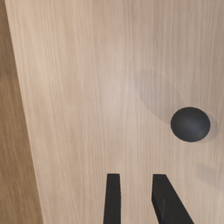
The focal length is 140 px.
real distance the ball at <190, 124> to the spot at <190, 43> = 13.5 cm
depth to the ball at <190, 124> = 20.7 cm
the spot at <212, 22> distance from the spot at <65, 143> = 32.0 cm
